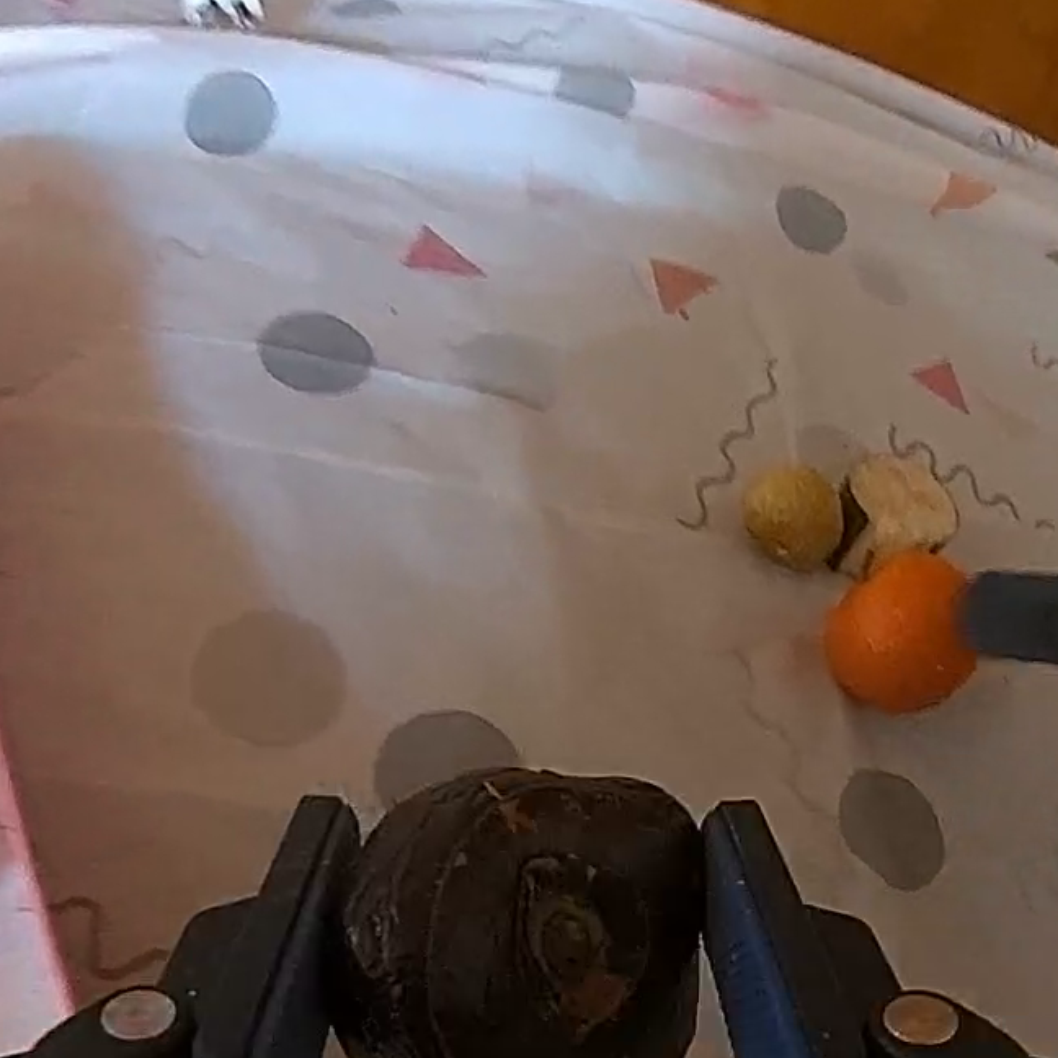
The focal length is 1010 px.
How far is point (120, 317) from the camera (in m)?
0.251
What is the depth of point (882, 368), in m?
0.335
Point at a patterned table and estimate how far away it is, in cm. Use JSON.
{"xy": [371, 338], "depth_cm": 26.9}
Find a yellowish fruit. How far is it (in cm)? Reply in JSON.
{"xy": [787, 513], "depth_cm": 25.0}
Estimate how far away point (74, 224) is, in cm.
27.1
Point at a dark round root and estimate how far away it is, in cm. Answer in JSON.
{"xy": [526, 967], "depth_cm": 9.1}
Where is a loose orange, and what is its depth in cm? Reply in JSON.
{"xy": [893, 635], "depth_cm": 21.8}
